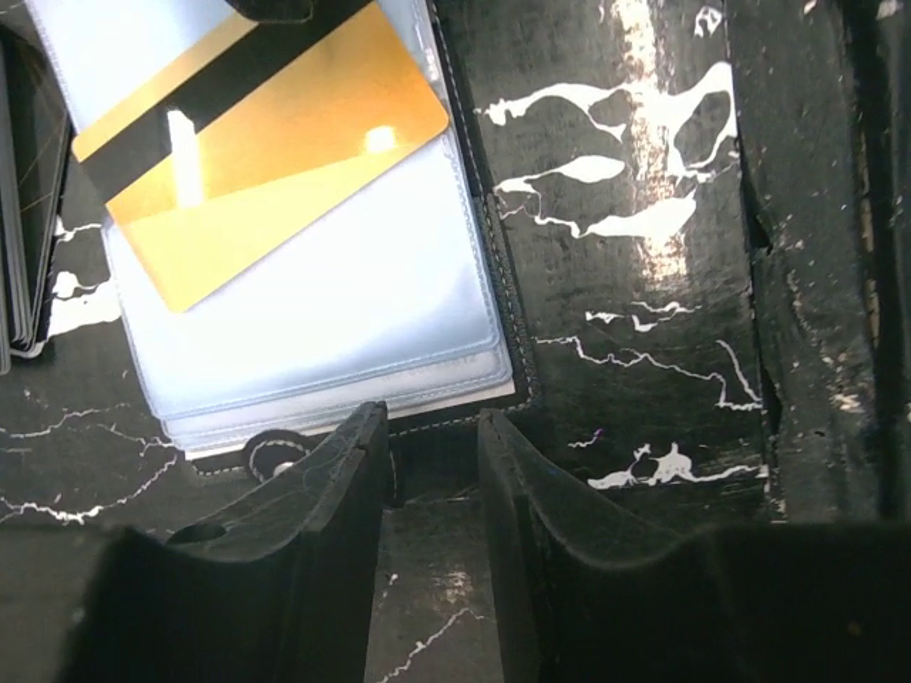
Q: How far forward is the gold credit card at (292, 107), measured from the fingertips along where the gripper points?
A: 5.8 cm.
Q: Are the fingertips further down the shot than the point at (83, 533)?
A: No.
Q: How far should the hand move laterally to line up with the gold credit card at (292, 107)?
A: 3.3 cm left.
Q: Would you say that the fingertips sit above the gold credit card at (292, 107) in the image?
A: No.
